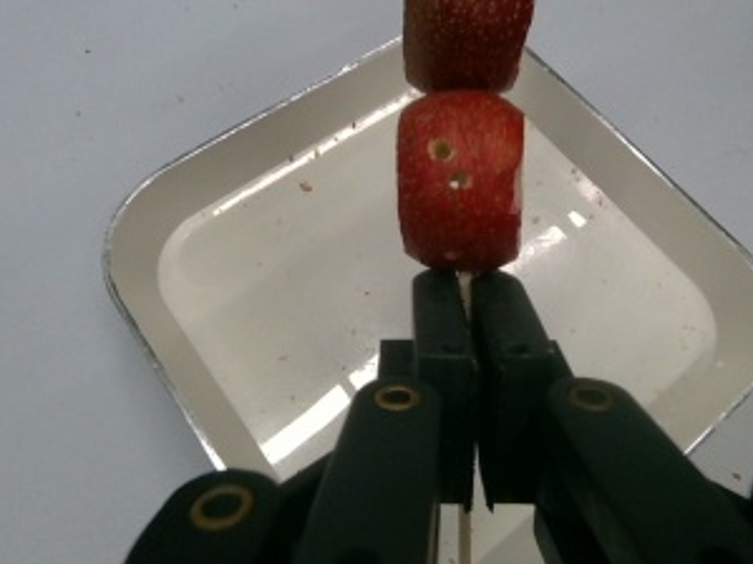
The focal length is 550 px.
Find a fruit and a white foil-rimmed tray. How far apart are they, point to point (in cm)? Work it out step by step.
Fruit: at (459, 124), depth ≈ 8.6 cm
White foil-rimmed tray: at (258, 268), depth ≈ 16.5 cm
Offset in the image plane ≈ 5.7 cm
Depth offset = 16.5 − 8.6 = 7.9 cm
Total distance = √(offset in the image plane² + depth offset²) = √(5.7² + 7.9²) = 9.7 cm
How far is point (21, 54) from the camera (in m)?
0.20
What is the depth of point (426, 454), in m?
0.06
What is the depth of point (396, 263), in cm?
16.8
